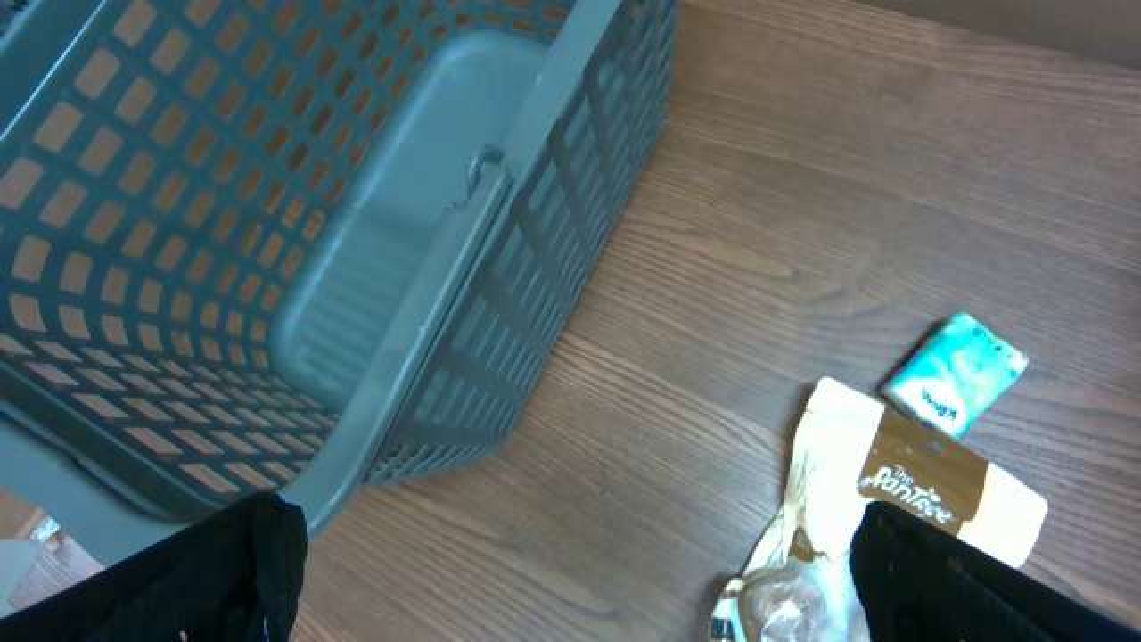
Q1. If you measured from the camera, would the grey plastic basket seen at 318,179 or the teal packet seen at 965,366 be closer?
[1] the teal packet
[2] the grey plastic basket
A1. 1

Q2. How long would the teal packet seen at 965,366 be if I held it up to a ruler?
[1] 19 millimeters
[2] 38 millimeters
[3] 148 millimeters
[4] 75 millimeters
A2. 4

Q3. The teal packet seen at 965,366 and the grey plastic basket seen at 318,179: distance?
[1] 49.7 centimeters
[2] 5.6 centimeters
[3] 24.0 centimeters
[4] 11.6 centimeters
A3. 1

